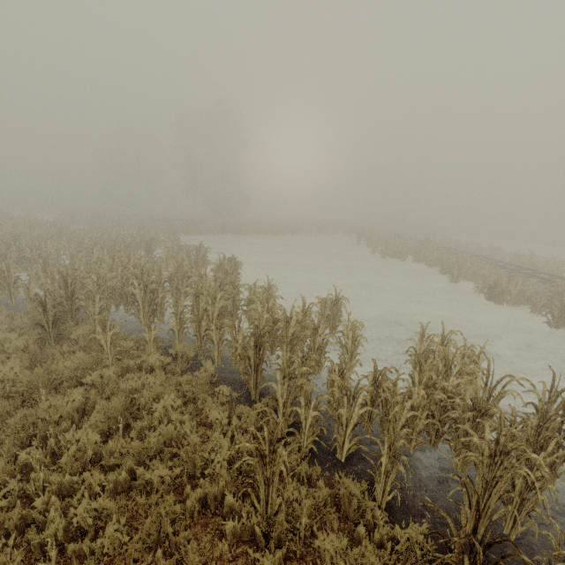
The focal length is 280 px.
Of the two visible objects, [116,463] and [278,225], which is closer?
[116,463]

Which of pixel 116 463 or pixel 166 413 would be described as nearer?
pixel 116 463

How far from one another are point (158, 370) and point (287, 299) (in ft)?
26.0

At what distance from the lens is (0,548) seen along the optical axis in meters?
3.44

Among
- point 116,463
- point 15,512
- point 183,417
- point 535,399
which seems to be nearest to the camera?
point 15,512

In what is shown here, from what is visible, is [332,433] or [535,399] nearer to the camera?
[332,433]

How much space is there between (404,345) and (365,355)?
1.87m

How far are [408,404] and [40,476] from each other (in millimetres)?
5894

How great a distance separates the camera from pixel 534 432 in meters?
4.62

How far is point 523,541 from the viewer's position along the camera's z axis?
3.98 m

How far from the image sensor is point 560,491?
4.79 metres

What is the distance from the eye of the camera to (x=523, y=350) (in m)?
10.2

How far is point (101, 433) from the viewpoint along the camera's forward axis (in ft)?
16.7

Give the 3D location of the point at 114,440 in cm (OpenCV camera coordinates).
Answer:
(-290, 274, 488)

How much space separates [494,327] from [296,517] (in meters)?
12.4

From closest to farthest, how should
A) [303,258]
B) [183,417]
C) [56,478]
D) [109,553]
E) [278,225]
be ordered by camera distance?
[109,553] → [56,478] → [183,417] → [303,258] → [278,225]

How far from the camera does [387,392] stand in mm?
5207

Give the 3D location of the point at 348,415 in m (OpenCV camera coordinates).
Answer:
(1.12, 2.26, 4.81)

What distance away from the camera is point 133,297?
9.20m

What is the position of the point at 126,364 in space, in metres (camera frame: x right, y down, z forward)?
(-3.86, 2.02, 7.00)

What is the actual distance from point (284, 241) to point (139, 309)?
84.4 feet
